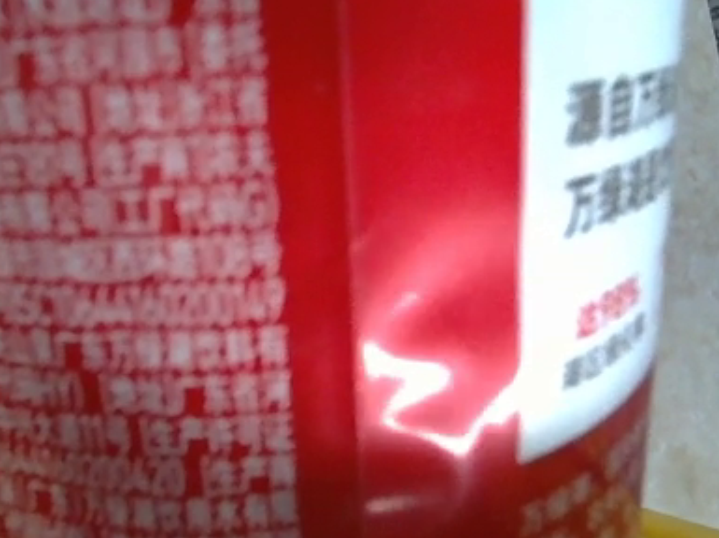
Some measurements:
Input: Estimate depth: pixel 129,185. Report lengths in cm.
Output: 4.8 centimeters
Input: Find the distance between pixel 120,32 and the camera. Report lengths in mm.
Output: 46 millimeters
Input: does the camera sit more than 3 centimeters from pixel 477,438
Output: yes
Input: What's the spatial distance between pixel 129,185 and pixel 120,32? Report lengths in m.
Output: 0.010 meters
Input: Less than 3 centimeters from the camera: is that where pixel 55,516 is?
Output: no
